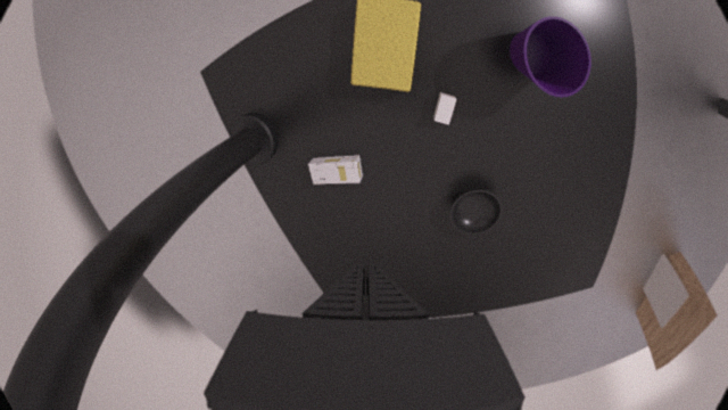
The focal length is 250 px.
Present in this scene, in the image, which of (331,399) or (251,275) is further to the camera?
(251,275)

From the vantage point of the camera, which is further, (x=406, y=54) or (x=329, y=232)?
(x=329, y=232)

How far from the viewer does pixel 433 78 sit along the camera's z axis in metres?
0.293

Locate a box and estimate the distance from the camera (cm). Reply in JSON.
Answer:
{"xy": [336, 170], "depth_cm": 37.5}

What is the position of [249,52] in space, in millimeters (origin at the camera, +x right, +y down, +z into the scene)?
(-174, -231, 309)

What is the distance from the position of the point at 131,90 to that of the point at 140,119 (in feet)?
0.740

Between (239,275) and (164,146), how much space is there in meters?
1.207

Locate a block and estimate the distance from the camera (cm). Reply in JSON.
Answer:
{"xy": [445, 108], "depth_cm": 29.7}

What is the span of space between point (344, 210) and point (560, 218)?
401 mm

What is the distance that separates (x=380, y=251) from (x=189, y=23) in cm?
140.1

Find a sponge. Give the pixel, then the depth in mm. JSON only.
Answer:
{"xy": [385, 43], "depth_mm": 253}

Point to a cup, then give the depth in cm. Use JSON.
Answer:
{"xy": [553, 56], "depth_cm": 22.3}

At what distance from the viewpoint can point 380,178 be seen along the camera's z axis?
39.5 cm

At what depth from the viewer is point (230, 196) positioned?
1416 millimetres

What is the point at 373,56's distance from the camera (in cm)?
26.4

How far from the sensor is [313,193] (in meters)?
0.437

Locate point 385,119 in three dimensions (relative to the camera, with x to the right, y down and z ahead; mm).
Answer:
(29, -120, 340)

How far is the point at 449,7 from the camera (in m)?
0.234

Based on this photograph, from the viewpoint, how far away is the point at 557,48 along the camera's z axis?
0.206 metres

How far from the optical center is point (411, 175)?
0.382 m

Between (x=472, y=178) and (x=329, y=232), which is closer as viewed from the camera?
(x=472, y=178)
